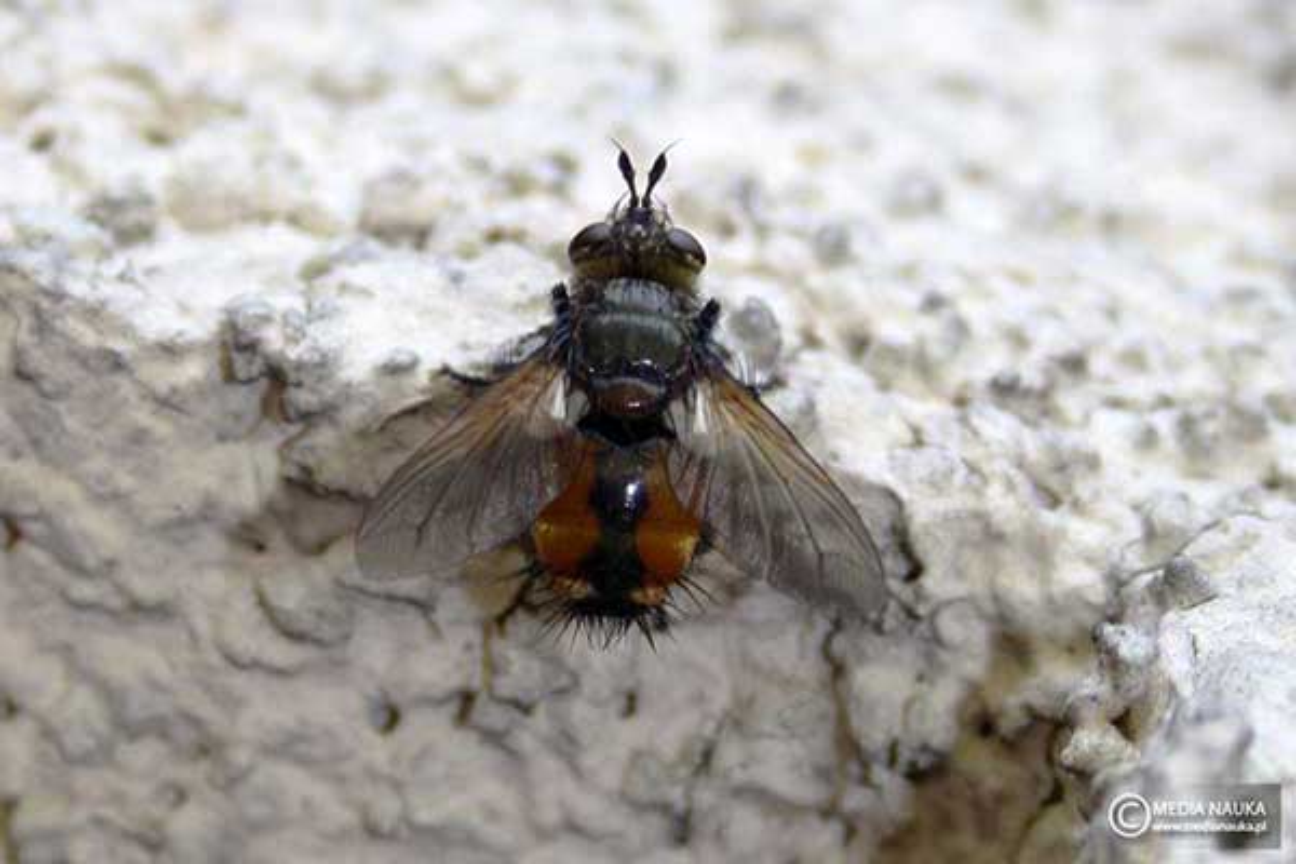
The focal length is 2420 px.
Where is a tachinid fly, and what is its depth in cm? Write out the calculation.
Pixel: (625, 454)
Endpoints: (439, 433), (845, 497)
Apparent size = sqrt((845 - 439)^2 + (497 - 433)^2) = 411 px
Physical size: about 1.0 cm
Distance = focal length * physical size / apparent size = 2420 * 1.0 / 411 = 5.9 cm
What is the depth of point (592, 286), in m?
0.063
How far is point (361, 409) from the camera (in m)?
0.062
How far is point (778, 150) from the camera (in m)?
0.080
